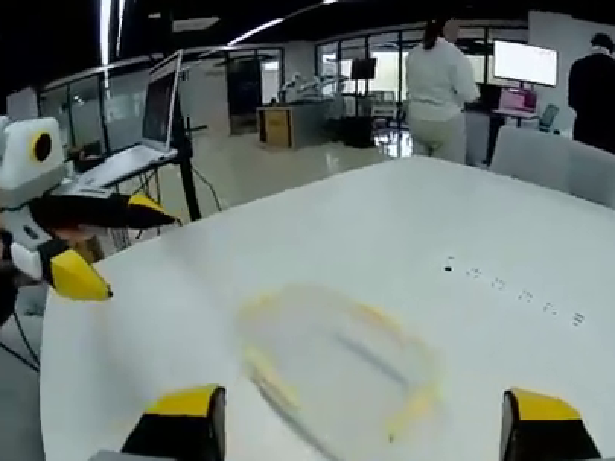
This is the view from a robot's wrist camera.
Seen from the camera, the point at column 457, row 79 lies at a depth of 51 in.
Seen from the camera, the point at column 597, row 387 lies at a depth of 8 in.
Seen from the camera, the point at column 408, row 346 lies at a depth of 13 in.
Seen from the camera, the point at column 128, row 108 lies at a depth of 190 in.
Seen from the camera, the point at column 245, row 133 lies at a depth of 228 in.
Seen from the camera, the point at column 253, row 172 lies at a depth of 140 in.
